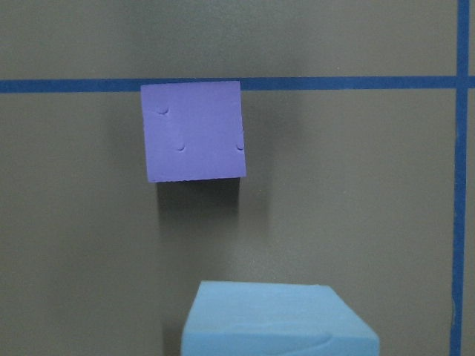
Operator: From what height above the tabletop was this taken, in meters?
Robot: 0.274
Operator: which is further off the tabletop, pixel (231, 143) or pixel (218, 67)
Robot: pixel (231, 143)
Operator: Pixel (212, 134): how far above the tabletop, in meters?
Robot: 0.060
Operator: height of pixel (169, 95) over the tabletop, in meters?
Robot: 0.059
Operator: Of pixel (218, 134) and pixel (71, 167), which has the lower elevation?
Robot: pixel (71, 167)
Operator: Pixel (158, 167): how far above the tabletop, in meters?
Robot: 0.060
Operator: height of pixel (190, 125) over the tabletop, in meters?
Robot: 0.060
